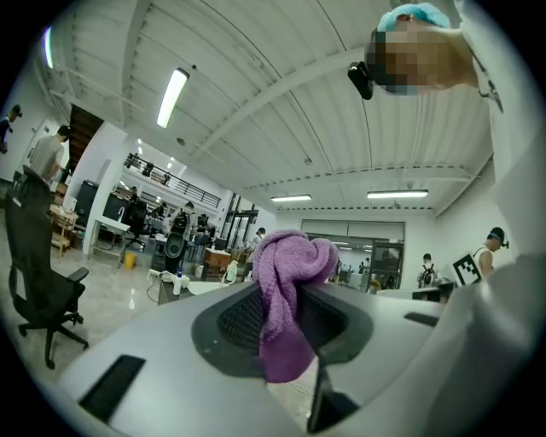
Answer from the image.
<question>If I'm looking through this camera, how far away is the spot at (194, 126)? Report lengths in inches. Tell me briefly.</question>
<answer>Along the camera's viewing axis, the spot at (194, 126) is 71.5 inches out.</answer>
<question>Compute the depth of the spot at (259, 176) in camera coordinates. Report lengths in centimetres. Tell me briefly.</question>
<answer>The spot at (259, 176) sits 320.5 centimetres from the camera.</answer>
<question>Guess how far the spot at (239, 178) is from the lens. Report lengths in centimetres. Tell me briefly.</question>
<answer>From where the picture was taken, the spot at (239, 178) is about 354.4 centimetres away.</answer>
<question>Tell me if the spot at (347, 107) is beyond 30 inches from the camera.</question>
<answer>Yes.</answer>
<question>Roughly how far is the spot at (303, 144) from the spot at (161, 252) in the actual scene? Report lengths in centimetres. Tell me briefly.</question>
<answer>The straight-line distance between the spot at (303, 144) and the spot at (161, 252) is 387.2 centimetres.</answer>
